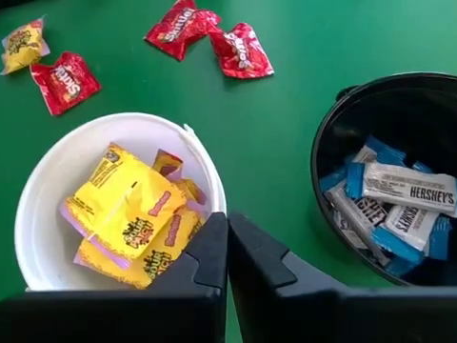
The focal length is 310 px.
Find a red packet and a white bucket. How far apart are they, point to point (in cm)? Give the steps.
Red packet: at (68, 84), depth ≈ 39.5 cm
White bucket: at (47, 238), depth ≈ 23.9 cm
Difference across the image ≈ 17.2 cm
Depth difference = 39.5 − 23.9 = 15.6 cm
Straight-line distance = √(difference across the image² + depth difference²) = √(17.2² + 15.6²) = 23.2 cm
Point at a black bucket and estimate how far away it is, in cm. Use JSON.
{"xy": [429, 112], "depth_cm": 23.3}
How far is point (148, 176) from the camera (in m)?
0.25
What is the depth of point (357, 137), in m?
0.27
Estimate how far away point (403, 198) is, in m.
0.24
